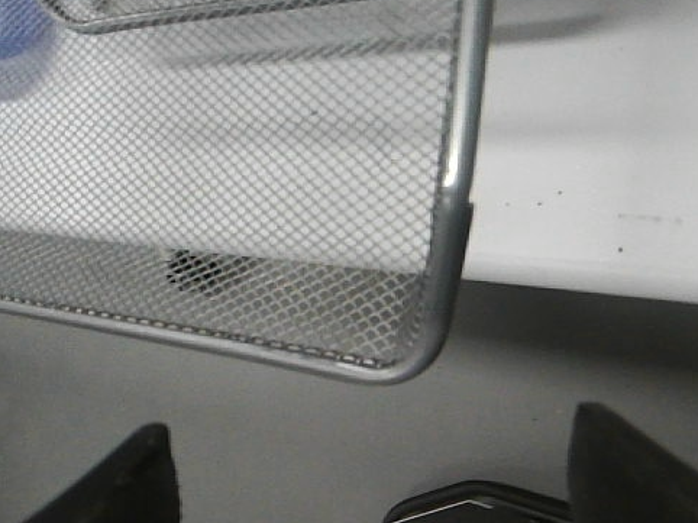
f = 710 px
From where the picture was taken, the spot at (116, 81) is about 38.3 cm away.
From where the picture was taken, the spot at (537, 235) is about 25.3 cm away.
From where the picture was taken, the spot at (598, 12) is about 24.9 cm away.
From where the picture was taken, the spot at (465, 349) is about 107.6 cm away.
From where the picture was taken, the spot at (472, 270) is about 26.8 cm away.
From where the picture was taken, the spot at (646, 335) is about 93.0 cm away.
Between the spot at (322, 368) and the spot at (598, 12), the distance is 16.2 cm.
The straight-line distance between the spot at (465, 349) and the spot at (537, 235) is 84.3 cm.
